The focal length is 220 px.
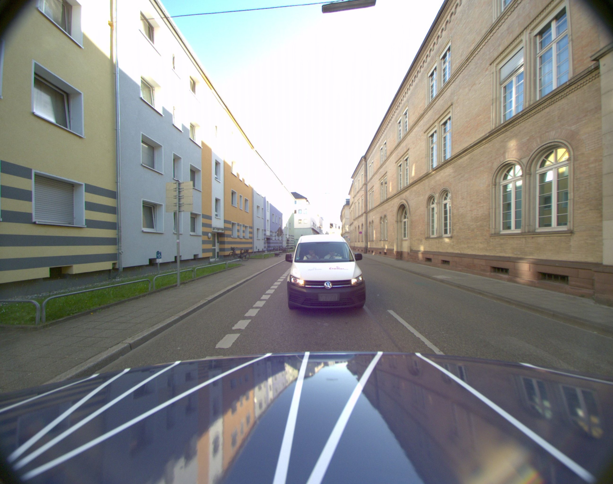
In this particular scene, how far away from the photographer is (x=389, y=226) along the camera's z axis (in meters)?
21.6

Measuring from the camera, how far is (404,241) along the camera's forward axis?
62.1ft

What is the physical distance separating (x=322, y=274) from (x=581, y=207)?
7.27 m

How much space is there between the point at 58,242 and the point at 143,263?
10.3 feet

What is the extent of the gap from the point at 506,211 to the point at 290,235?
4115cm

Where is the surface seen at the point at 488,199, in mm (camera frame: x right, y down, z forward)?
(7502, -1861, 8917)

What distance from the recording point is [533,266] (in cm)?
698

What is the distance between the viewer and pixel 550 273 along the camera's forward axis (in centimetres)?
647

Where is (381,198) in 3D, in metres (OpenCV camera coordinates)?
(8.45, -5.27, 24.59)

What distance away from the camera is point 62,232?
6099 millimetres

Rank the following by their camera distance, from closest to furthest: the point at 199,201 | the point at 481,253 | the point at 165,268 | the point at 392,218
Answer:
1. the point at 481,253
2. the point at 165,268
3. the point at 199,201
4. the point at 392,218

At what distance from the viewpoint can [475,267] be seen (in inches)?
377

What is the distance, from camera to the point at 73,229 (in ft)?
21.6

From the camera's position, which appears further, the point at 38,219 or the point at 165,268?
the point at 165,268

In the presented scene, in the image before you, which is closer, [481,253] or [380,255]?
[481,253]

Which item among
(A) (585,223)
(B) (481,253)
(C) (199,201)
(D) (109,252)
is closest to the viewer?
(A) (585,223)

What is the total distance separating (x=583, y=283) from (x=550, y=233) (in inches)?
69.3

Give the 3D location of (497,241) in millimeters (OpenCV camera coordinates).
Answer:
(7481, -110, 8468)

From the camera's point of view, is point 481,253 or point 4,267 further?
point 481,253

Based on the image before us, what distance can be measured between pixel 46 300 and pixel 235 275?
594 centimetres

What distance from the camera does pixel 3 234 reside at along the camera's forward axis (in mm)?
4926

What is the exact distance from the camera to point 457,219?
10.9 m

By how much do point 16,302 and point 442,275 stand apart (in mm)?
14631
